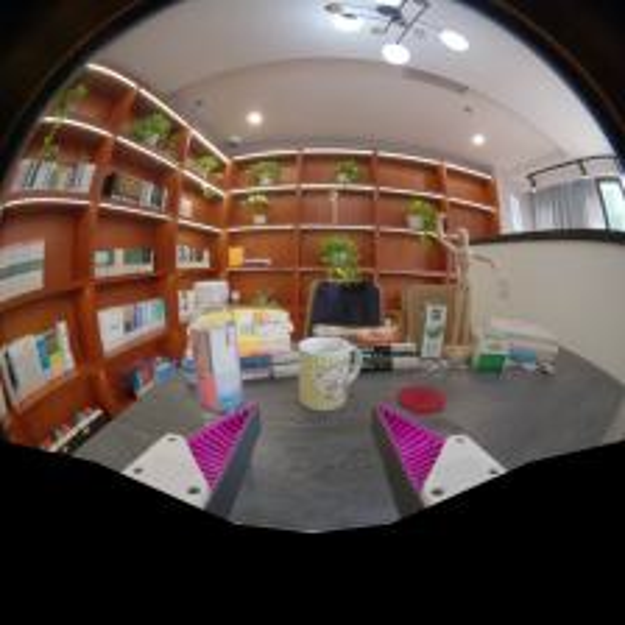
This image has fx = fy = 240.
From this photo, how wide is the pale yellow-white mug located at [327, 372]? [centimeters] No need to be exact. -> 8 centimeters
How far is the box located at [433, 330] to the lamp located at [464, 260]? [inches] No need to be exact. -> 7 inches
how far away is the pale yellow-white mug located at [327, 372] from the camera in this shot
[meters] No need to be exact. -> 0.34 meters
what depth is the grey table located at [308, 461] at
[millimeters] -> 239 millimeters
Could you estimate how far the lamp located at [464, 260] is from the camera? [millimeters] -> 499 millimeters
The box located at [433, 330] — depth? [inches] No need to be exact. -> 21 inches
